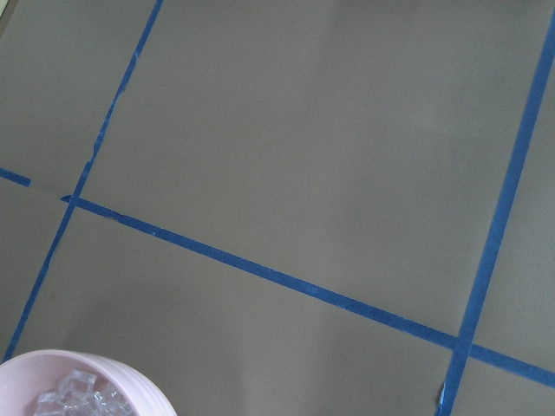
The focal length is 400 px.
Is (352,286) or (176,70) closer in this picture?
(352,286)

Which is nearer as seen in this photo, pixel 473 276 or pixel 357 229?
pixel 473 276

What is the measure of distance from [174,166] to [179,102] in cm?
7.1

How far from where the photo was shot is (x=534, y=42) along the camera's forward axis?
1.078ft

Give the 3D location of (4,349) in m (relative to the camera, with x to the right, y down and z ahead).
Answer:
(-0.289, 0.151, 0.421)

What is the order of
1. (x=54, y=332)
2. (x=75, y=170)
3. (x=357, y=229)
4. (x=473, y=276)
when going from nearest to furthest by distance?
(x=473, y=276), (x=357, y=229), (x=54, y=332), (x=75, y=170)

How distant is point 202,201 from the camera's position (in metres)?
0.389

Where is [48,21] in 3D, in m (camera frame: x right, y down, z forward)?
(-0.296, -0.239, 0.514)

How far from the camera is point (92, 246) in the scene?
0.415 meters

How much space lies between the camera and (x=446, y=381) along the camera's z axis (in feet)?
0.965

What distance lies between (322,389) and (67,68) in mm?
458

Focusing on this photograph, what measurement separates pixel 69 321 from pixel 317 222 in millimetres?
271

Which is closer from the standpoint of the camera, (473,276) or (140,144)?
(473,276)

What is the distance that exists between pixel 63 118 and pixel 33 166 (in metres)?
0.066

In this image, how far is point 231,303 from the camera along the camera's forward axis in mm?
357

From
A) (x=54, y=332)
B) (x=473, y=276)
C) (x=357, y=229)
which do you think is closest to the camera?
(x=473, y=276)

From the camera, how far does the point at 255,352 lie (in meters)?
0.341

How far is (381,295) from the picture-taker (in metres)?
0.321

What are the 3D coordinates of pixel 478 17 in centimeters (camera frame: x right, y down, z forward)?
(17.3, -16.4, 34.7)

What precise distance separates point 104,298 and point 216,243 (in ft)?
0.426

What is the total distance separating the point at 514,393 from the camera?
0.919 feet

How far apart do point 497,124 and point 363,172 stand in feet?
0.366

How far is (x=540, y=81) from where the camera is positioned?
1.052ft
